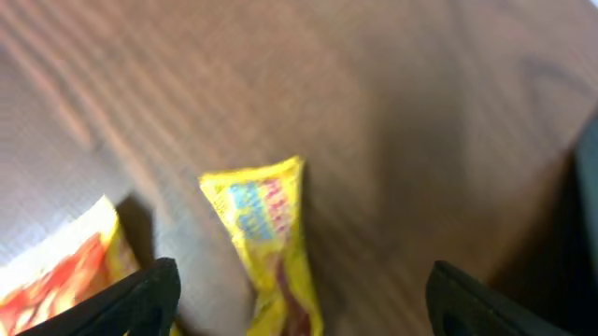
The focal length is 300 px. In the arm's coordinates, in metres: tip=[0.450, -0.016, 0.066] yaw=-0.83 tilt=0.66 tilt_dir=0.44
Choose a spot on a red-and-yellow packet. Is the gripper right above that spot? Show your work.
Red-and-yellow packet: pixel (56, 272)
Where the gripper would land: (275, 257)
Offset right in the picture ≈ -0.090 m
Offset up in the picture ≈ -0.004 m
Picture right, in the arm's axes = (cos(yaw), sin(yaw)) = (cos(-0.83), sin(-0.83)) = (0.675, -0.738)
Picture up, in the arm's axes = (-sin(yaw), cos(yaw)) = (0.738, 0.675)
Move = offset right × picture right + offset up × picture up = -0.090 × (0.675, -0.738) + (-0.004) × (0.738, 0.675) = (-0.064, 0.064) m
Target = tip + move = (0.450, -0.016) + (-0.064, 0.064) = (0.386, 0.048) m
Distance to move = √((-0.064)² + 0.064²) = 0.091 m
Lined up (within 0.02 m)? 0.091 ≥ 0.02, so no
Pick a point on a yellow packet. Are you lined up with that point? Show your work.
Yellow packet: pixel (266, 234)
Where the gripper would land: (275, 257)
Offset right in the picture ≈ -0.005 m
Offset up in the picture ≈ 0.011 m
Picture right, in the arm's axes = (cos(yaw), sin(yaw)) = (cos(-0.83), sin(-0.83)) = (0.675, -0.738)
Picture up, in the arm's axes = (-sin(yaw), cos(yaw)) = (0.738, 0.675)
Move = offset right × picture right + offset up × picture up = -0.005 × (0.675, -0.738) + 0.011 × (0.738, 0.675) = (0.005, 0.011) m
Target = tip + move = (0.450, -0.016) + (0.005, 0.011) = (0.455, -0.005) m
Distance to move = √(0.005² + 0.011²) = 0.012 m
Lined up (within 0.02 m)? 0.012 < 0.02, so yes
